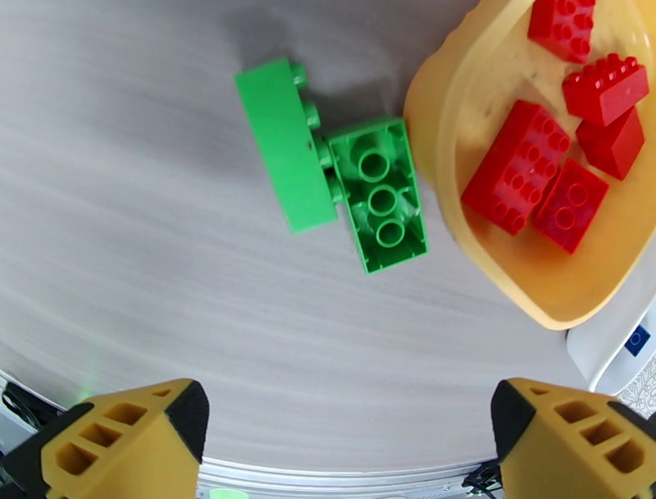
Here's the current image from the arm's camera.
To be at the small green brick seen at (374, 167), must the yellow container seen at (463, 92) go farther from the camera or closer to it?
farther
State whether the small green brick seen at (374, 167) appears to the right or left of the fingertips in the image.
right
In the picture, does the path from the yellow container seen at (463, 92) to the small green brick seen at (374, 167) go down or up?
down
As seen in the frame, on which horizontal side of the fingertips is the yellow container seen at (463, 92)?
right
